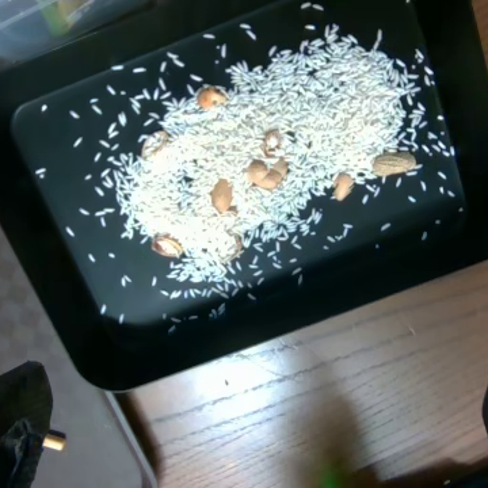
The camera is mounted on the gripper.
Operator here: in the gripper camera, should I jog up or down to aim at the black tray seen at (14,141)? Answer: up
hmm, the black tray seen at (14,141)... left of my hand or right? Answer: left
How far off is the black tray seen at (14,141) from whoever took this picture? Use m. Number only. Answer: 0.262
